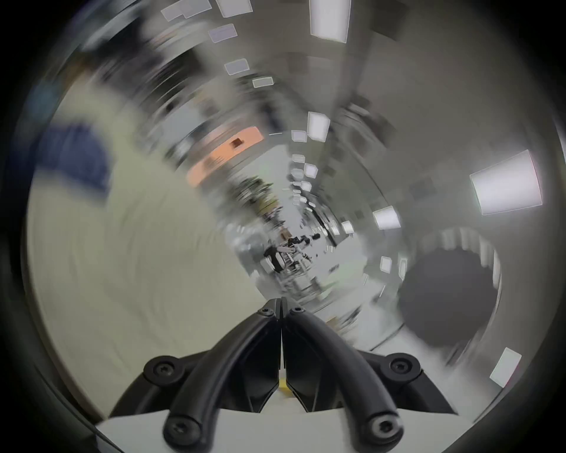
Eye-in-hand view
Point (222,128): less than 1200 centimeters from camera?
yes
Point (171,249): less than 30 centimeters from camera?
no
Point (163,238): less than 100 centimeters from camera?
yes
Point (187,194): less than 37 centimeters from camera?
no
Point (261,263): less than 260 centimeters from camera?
no
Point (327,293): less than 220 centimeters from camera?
no
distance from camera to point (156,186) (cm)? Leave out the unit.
60.8
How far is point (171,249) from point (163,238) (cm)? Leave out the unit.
5.1
